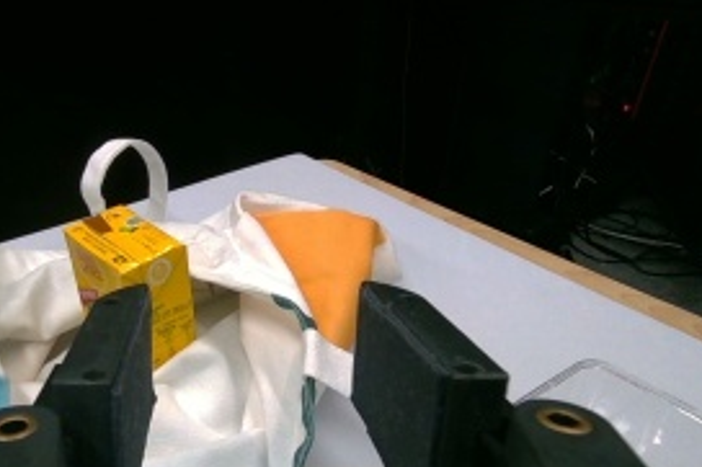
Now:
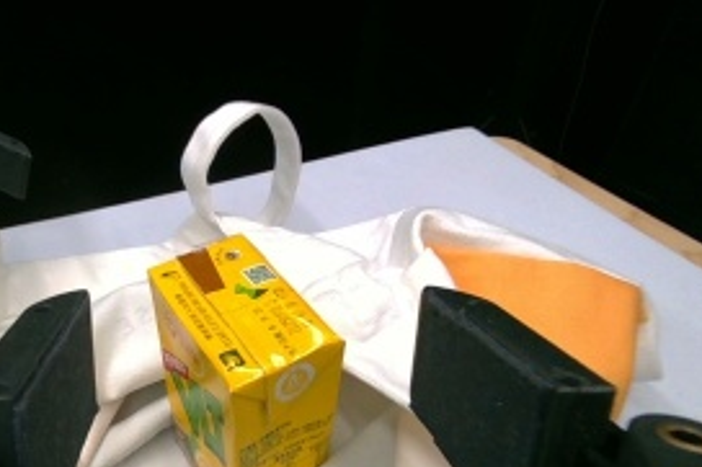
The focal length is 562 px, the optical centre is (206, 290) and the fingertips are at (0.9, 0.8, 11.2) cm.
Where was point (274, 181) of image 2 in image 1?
[151, 194]
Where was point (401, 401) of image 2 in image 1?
[239, 289]
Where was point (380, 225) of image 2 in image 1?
[223, 211]
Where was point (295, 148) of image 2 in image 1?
[162, 169]
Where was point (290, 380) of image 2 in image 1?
[156, 269]
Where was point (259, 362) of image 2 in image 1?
[136, 259]
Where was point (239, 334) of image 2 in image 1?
[123, 248]
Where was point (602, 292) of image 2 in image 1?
[350, 224]
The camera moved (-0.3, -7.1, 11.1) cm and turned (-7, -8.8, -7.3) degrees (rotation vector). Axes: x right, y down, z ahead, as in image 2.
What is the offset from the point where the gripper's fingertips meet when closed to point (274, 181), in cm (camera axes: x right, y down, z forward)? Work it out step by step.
Match in image 1: (151, 194)
Lens distortion: small
Without the rotation = (151, 194) rotated by (7, 8.8, 7.3) degrees = (255, 121)
Shift in y = 121 − 181 = -60 px
Pixels from centre = 121 − 290 = -169 px
Depth = (focal length × move down − pixels from centre × move ahead) ÷ shift = (562 × (-7.1) − (-169) × 11.1) ÷ (-60) = (-3990.2 − (-1875.9)) ÷ (-60) = -2114.3 ÷ (-60) = 35.2 cm
Right of the camera = (x − centre x) × depth ÷ focal length = (274 − 206) × 35.2 ÷ 562 = 4.3 cm
Down from the camera = (y − centre y) × depth ÷ focal length = (181 − 290) × 35.2 ÷ 562 = -6.8 cm
From the fingertips = (right, down, depth) − fingertips = (4.3, -6.8, 35.2) − (0.9, 0.8, 11.2) = (3.4, -7.6, 24.0) cm
Between the fingers? no
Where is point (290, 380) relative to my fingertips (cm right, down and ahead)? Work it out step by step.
Match in image 1: (156, 269)
Lens distortion: small
Without the rotation = (156, 269) rotated by (7, 8.8, 7.3) degrees = (250, 199)
Shift in y = 199 − 380 = -181 px
Pixels from centre = 199 − 290 = -91 px
Depth = (focal length × move down − pixels from centre × move ahead) ÷ shift = (562 × (-7.1) − (-91) × 11.1) ÷ (-181) = (-3990.2 − (-1010.1)) ÷ (-181) = -2980.1 ÷ (-181) = 16.5 cm
Right of the camera = (x − centre x) × depth ÷ focal length = (290 − 206) × 16.5 ÷ 562 = 2.5 cm
Down from the camera = (y − centre y) × depth ÷ focal length = (380 − 290) × 16.5 ÷ 562 = 2.6 cm
From the fingertips = (right, down, depth) − fingertips = (2.5, 2.6, 16.5) − (0.9, 0.8, 11.2) = (1.6, 1.8, 5.3) cm
Between the fingers? no
